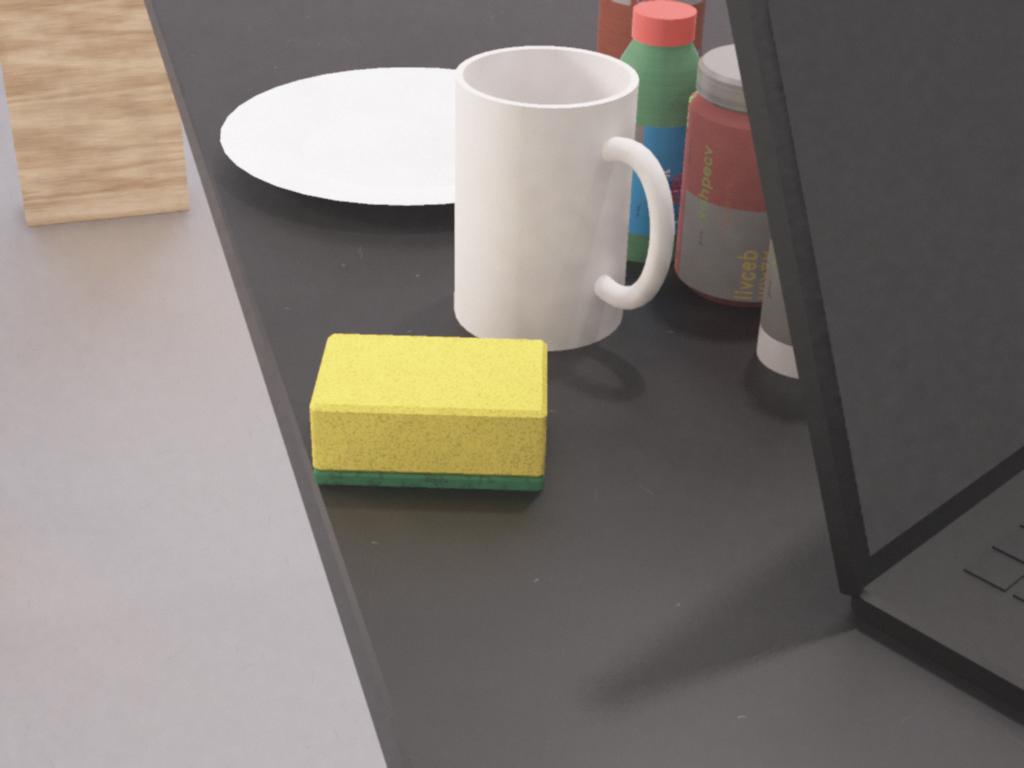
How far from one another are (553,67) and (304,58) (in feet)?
1.214

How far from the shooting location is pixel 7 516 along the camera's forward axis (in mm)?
2121

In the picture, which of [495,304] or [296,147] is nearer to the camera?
[495,304]

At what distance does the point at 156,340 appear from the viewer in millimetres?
2571

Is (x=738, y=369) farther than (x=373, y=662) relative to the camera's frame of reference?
Yes

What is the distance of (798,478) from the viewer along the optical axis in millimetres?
576

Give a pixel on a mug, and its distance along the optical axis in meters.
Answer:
(551, 196), 0.619 meters

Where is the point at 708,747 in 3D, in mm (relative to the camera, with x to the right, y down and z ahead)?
(60, 111, 450)

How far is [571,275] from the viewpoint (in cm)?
64.1

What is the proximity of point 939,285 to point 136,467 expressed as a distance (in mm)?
1867

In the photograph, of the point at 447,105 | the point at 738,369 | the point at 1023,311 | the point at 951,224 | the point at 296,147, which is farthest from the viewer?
the point at 447,105

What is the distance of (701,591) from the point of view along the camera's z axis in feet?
1.688

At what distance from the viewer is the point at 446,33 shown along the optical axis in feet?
3.437

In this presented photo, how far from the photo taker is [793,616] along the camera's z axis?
19.84 inches

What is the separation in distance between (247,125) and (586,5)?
14.31 inches

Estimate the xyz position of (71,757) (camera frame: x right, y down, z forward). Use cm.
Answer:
(-51.5, 43.6, 172.0)

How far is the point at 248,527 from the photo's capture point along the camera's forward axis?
2.110 m

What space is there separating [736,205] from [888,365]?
0.602 ft
